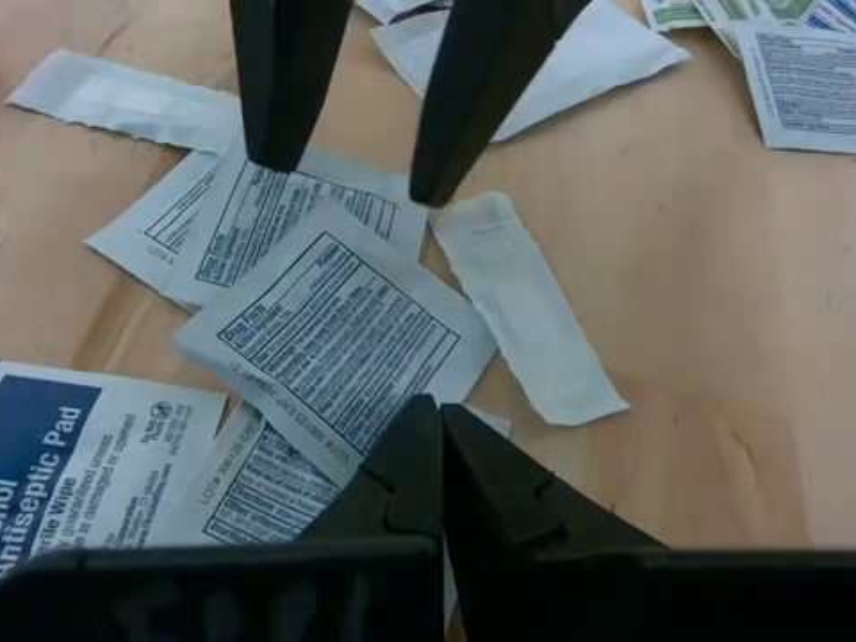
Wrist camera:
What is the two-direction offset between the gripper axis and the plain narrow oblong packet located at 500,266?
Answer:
right: 15 millimetres; up: 23 millimetres
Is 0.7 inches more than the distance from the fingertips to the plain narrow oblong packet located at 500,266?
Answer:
nope
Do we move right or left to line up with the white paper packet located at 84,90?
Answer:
left
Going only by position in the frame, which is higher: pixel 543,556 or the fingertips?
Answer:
the fingertips
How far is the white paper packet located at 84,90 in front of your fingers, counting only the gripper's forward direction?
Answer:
64 millimetres
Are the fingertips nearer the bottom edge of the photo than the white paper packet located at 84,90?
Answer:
yep
